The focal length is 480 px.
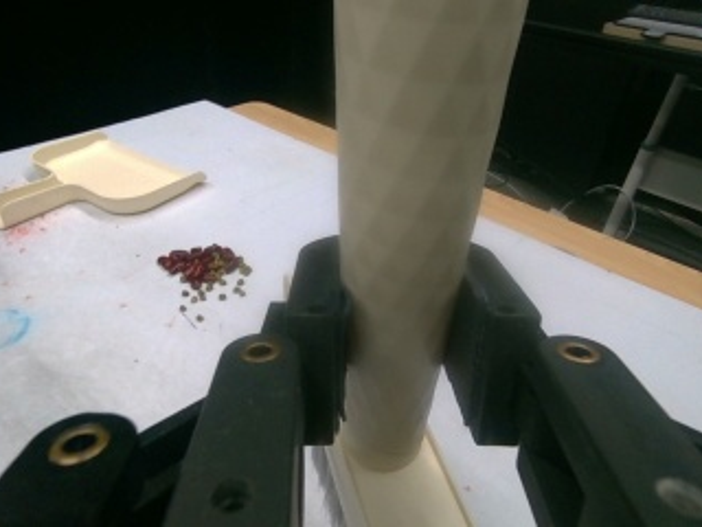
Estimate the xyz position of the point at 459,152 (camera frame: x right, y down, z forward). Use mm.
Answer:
(15, -15, 66)

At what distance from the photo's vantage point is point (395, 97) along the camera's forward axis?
61 millimetres

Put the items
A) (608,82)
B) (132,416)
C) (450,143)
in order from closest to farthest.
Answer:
(450,143) → (132,416) → (608,82)

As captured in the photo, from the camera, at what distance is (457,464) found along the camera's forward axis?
0.268m

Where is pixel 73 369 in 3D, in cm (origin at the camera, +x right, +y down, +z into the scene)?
(-17.7, 6.8, 30.3)

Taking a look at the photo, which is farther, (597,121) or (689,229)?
(689,229)

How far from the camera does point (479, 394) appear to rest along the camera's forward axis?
0.081m

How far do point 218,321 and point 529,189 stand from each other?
1.752m

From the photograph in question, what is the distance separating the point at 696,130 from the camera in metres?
1.336

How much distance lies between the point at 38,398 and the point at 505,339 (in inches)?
12.06

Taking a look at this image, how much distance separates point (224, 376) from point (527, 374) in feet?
0.150

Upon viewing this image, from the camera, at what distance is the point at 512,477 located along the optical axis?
10.33 inches

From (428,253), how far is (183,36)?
58.75 inches

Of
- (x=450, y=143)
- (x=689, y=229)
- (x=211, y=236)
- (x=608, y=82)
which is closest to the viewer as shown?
(x=450, y=143)

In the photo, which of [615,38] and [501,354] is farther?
[615,38]

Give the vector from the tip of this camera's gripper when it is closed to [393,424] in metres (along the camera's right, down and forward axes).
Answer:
(0.001, 0.033, 0.005)

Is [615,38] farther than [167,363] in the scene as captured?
Yes

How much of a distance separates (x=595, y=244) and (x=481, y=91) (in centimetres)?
48.6

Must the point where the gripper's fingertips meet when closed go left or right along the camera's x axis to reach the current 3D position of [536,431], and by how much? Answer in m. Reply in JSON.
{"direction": "right", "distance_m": 0.019}

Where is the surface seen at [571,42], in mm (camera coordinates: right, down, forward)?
(475, -475, 1019)

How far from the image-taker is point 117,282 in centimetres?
37.3

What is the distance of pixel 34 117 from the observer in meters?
1.069

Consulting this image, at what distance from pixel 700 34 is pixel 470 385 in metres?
1.244

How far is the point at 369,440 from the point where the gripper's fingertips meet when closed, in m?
0.045

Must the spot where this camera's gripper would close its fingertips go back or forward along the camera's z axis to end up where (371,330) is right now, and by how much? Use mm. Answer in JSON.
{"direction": "back", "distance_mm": 23}

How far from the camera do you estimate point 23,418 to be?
27.5 centimetres

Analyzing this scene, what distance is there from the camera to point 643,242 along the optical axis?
5.539ft
